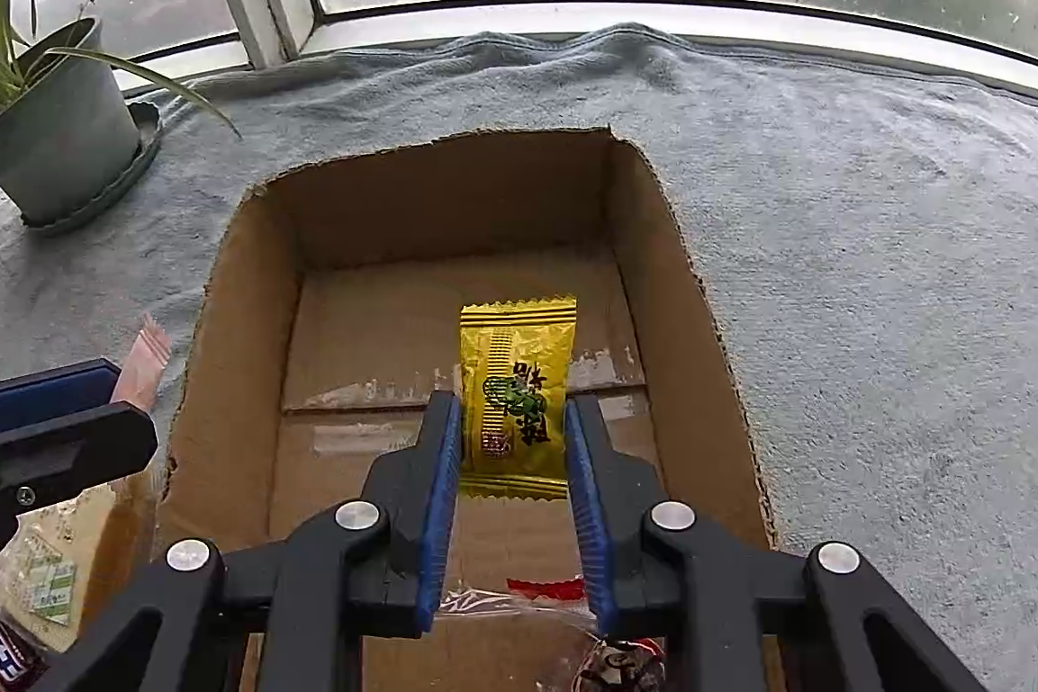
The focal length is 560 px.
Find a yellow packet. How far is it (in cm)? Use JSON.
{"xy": [515, 348], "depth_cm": 12.3}
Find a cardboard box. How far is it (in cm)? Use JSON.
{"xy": [346, 272], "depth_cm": 26.3}
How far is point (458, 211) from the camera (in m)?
0.25
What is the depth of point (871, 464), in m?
0.18
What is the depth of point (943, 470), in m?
0.17
